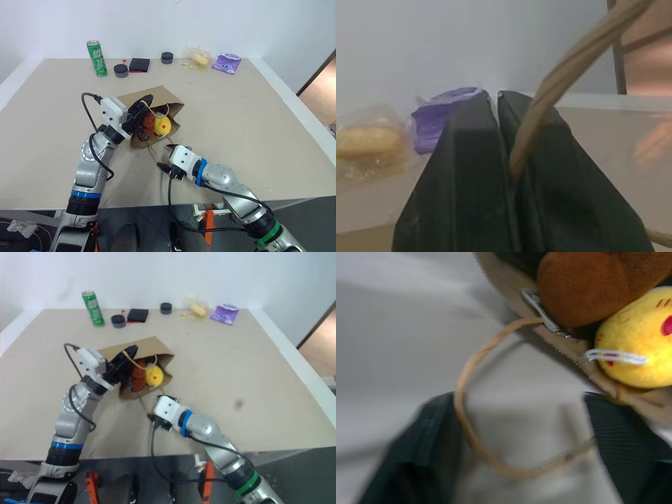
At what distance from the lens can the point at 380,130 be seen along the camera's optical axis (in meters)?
0.63

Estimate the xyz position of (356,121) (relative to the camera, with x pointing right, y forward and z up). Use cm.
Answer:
(-19.2, 63.7, 0.5)

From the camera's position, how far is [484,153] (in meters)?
0.07

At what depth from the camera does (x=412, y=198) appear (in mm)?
69

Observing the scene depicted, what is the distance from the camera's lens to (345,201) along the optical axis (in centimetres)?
56.7

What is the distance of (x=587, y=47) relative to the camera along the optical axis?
0.07 metres

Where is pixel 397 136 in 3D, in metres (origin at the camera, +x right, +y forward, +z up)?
(-0.138, 0.639, -0.014)

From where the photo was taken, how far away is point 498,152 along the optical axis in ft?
0.23

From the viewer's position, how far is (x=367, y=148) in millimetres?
614

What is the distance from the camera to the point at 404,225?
6.6cm

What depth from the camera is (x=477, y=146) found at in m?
0.07
